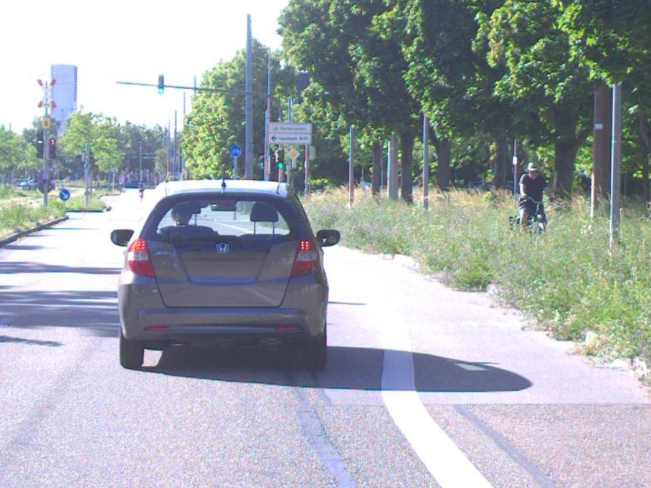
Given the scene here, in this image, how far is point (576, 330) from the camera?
23418mm

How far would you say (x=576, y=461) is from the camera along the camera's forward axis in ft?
43.5

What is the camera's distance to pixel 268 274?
18594 mm

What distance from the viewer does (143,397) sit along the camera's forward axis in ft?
55.2

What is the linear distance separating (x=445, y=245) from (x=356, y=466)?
27.6m

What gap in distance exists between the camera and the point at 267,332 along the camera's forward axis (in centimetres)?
1857

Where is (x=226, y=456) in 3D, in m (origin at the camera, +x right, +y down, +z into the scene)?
(-0.54, 1.15, 13.44)

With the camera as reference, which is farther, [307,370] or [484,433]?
[307,370]

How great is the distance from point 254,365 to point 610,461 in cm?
681

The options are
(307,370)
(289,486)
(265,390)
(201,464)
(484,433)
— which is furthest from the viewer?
(307,370)

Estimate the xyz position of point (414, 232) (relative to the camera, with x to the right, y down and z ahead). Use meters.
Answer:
(1.67, -0.22, 46.51)

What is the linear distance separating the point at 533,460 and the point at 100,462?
7.74 feet

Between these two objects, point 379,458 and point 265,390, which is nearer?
point 379,458

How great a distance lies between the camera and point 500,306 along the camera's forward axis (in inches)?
1132

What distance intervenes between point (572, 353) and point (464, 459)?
7996 millimetres

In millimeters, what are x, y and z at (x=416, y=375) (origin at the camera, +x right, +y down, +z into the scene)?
(703, 1010, 18932)

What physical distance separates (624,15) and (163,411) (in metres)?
22.1

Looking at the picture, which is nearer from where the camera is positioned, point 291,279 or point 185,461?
point 185,461

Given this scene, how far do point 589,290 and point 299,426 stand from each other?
10.4 m

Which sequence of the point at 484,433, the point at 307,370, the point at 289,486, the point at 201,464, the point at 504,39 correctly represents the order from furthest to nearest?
the point at 504,39, the point at 307,370, the point at 484,433, the point at 201,464, the point at 289,486

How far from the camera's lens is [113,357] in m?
20.6

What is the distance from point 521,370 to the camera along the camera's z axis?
63.6 feet

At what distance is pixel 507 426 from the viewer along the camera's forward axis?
1508 centimetres
